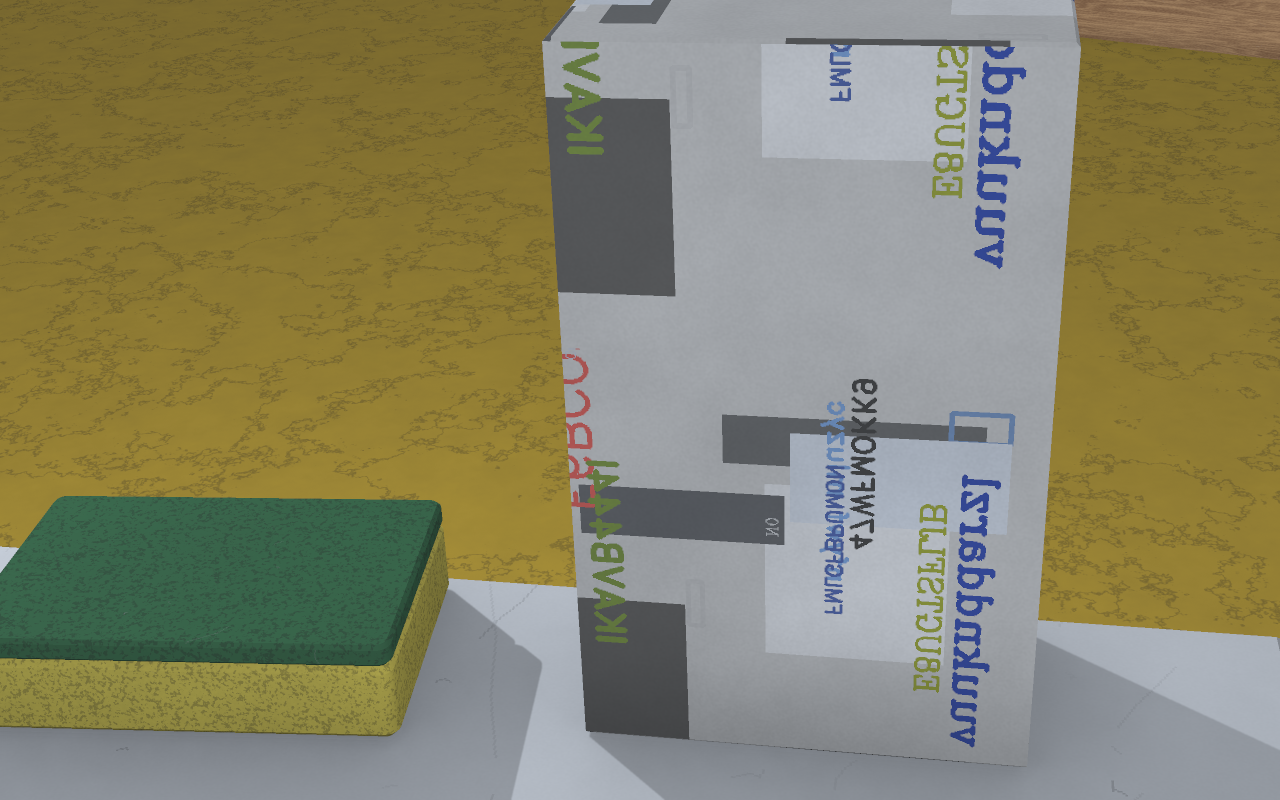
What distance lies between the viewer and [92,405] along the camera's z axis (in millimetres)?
2245

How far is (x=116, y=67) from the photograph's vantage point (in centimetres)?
363.4

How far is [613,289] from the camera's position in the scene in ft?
1.23

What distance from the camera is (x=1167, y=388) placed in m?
2.17

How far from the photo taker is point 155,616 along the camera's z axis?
17.07 inches

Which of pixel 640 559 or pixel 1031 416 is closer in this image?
pixel 1031 416

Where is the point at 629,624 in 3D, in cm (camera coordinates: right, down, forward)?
(-0.2, 5.2, 41.4)

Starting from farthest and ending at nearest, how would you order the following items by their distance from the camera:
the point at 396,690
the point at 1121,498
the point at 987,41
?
the point at 1121,498 > the point at 396,690 > the point at 987,41

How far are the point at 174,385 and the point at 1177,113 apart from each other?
1.81 meters

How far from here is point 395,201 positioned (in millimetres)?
2867

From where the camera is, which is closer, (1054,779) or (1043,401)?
(1043,401)

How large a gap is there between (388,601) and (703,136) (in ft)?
0.49

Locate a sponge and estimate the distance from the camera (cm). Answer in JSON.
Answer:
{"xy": [221, 614], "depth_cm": 43.3}

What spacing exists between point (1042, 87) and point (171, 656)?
0.784 feet

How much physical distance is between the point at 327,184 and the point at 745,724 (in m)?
2.62

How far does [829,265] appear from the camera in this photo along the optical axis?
36.4 centimetres

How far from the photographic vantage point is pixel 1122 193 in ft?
9.11

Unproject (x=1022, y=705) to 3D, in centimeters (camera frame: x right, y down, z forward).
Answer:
(8.7, 6.9, 40.4)
